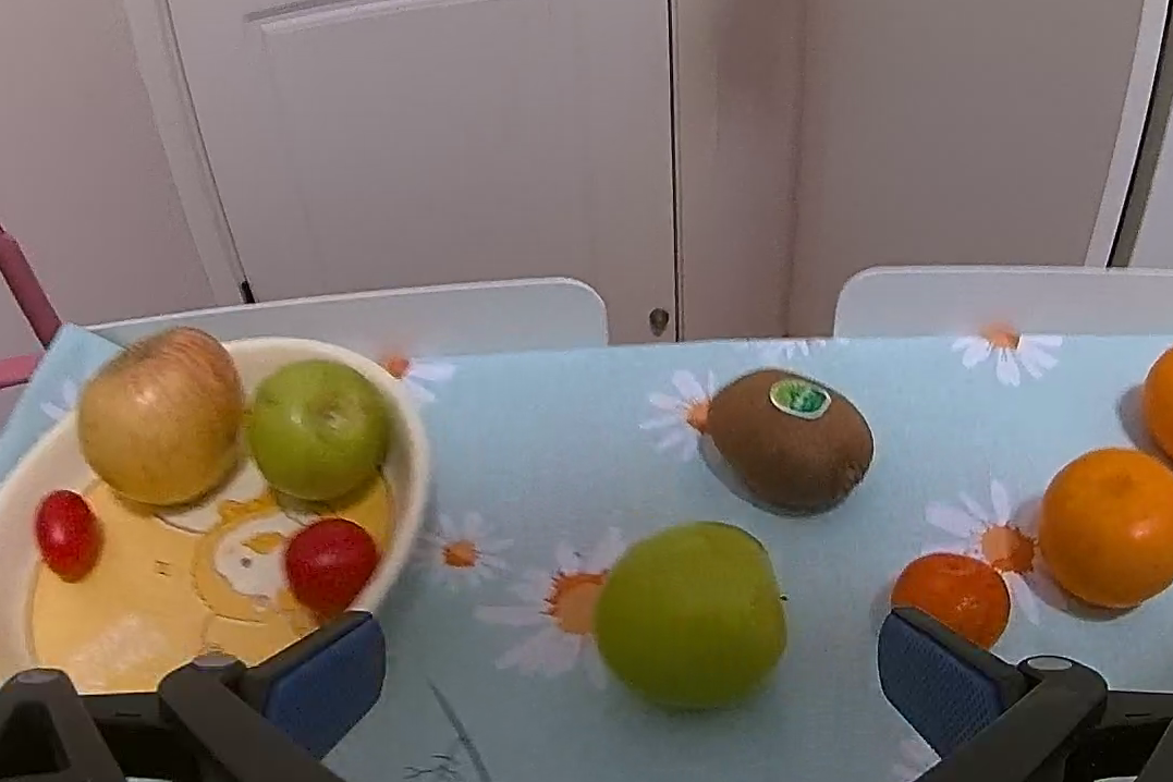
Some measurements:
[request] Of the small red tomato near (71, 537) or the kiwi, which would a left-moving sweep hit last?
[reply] the small red tomato
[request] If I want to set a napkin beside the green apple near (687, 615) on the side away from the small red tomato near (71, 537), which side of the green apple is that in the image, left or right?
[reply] right
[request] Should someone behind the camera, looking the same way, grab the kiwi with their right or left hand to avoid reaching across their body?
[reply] right
